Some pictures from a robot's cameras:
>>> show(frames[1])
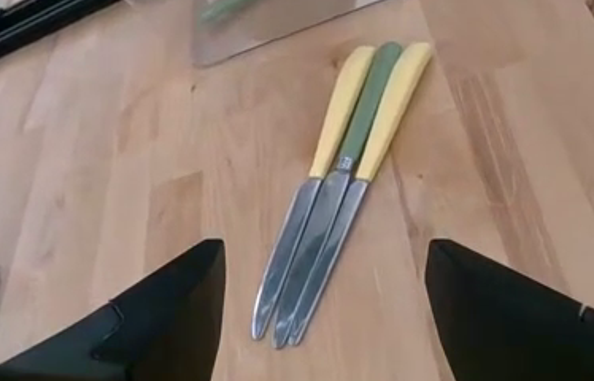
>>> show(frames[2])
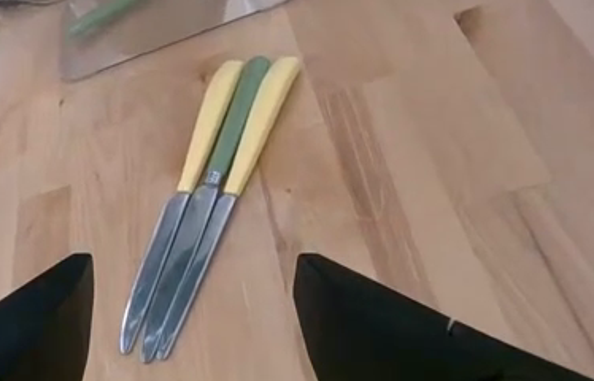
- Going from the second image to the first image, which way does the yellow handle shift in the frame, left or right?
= right
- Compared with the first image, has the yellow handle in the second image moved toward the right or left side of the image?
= left
